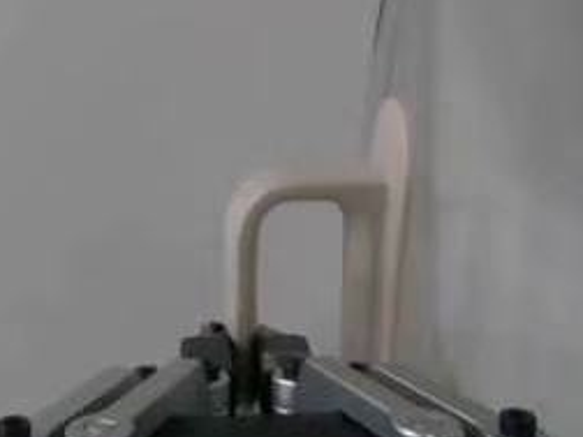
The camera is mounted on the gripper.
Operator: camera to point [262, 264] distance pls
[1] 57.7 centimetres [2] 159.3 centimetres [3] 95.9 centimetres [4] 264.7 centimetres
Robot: 1
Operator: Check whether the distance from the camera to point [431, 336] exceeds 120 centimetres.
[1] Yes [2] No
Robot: 2
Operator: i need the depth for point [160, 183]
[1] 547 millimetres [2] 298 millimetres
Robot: 1
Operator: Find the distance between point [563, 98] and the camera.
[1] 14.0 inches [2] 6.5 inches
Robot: 1
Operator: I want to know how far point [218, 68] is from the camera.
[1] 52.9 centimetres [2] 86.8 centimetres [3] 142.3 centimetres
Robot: 1
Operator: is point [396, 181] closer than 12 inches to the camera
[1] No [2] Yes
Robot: 2
